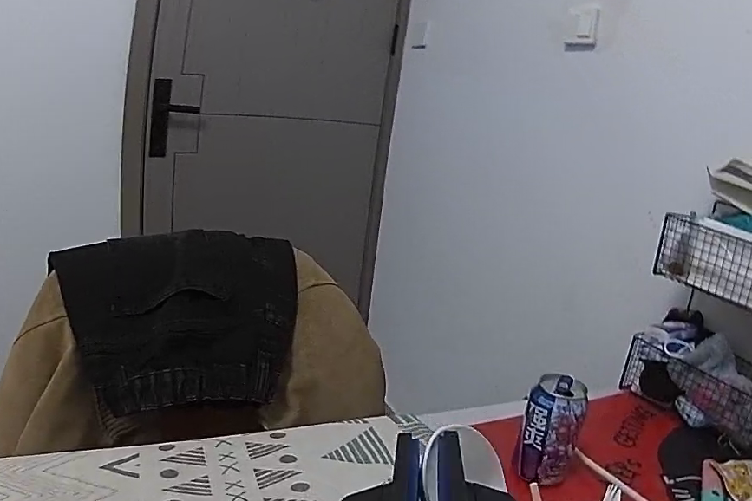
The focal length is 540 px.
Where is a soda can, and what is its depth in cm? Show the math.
Location: (554, 413)
Edge pixels: (523, 422), (577, 436)
Span in the image = sqrt((577 - 523)^2 + (436 - 422)^2) = 56 px
True span ≈ 5.9 cm
Distance = focal length * true span / span in the image = 540 * 5.9 / 56 = 56.9 cm
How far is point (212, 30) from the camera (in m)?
1.349
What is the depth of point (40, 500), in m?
0.380
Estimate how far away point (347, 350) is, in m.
0.680
